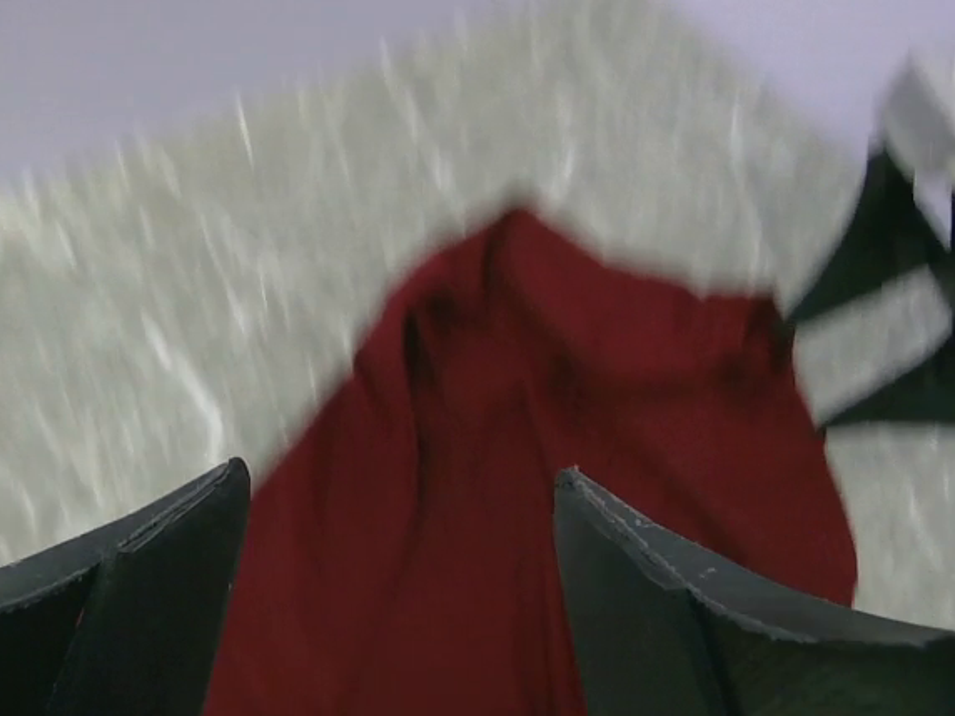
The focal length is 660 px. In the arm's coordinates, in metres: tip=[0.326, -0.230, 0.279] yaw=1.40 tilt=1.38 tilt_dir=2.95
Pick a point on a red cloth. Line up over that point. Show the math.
Red cloth: at (396, 666)
Going straight down, the gripper lands at: (359, 647)
Error right in the image ≈ 0.022 m
Error up in the image ≈ -0.009 m
Image right, in the arm's axes = (cos(yaw), sin(yaw)) = (cos(1.40), sin(1.40)) = (0.170, 0.985)
Image up, in the arm's axes = (-sin(yaw), cos(yaw)) = (-0.985, 0.170)
Move = error right × image right + error up × image up = 0.022 × (0.170, 0.985) + (-0.009) × (-0.985, 0.170) = (0.013, 0.020) m
New position = tip + move = (0.326, -0.230) + (0.013, 0.020) = (0.339, -0.210) m
Distance to move = √(0.013² + 0.020²) = 0.024 m
Lined up to begin with (within 0.02 m)? 0.024 ≥ 0.02, so no
